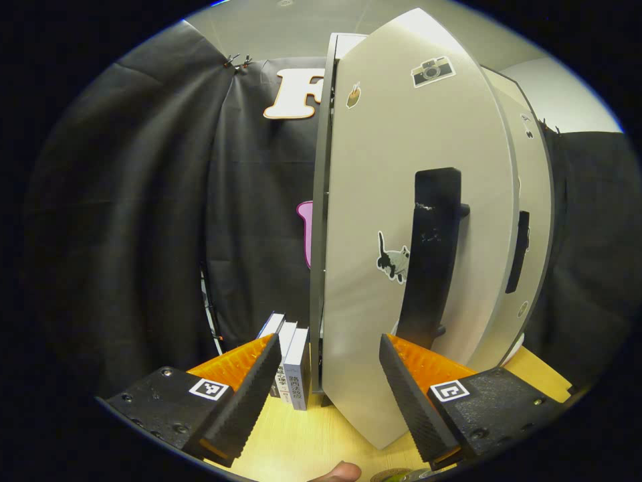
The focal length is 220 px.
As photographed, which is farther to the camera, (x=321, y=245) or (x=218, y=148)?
(x=218, y=148)

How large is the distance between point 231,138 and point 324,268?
55.3 centimetres

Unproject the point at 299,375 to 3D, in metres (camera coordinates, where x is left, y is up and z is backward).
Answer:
(0.038, -0.237, -0.270)

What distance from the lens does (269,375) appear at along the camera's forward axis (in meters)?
0.100

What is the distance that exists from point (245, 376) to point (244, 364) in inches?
0.50

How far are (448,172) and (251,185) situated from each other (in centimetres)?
55.8

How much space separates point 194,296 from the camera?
495mm

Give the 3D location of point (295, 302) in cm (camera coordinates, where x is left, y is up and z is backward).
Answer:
(7.6, -20.5, -60.5)

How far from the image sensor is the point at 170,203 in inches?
16.69

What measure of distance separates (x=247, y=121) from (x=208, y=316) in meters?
0.679

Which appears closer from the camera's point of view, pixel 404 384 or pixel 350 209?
pixel 404 384

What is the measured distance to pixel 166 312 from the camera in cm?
40.7

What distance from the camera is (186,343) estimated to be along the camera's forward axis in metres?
0.441

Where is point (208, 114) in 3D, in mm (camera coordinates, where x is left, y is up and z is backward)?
(344, 429, -466)

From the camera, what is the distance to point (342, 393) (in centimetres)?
23.0

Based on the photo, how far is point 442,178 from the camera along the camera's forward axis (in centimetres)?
9.0

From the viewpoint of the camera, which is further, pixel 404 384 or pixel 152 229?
pixel 152 229

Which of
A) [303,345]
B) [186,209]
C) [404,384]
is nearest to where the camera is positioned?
[404,384]

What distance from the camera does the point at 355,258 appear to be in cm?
20.1

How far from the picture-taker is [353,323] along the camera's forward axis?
0.205 m

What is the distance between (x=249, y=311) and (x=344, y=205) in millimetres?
536

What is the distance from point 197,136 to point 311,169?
353 millimetres

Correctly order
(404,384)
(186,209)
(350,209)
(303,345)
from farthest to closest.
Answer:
(186,209) > (303,345) > (350,209) > (404,384)
